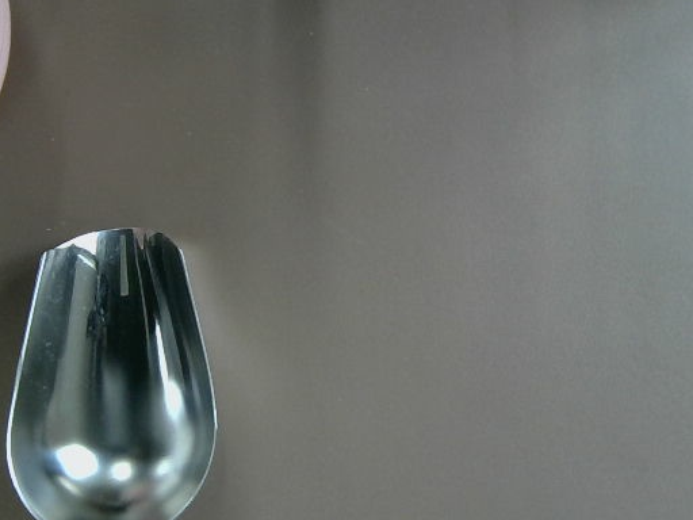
[request] How far from the camera would you say point column 198, row 222 is?
[reply] approximately 32.2 centimetres
[request] What is the depth value of the metal scoop at column 111, row 385?
[reply] approximately 29.8 centimetres
[request] How far is point column 202, row 39 from me, looking through this camera?
[reply] approximately 32.0 centimetres
[request] Estimate the camera's range to point column 665, row 222.
[reply] approximately 33.7 centimetres
[request] Does point column 570, row 350 fall at a range of less than 80 centimetres from the camera? (Y/N)
[reply] Y
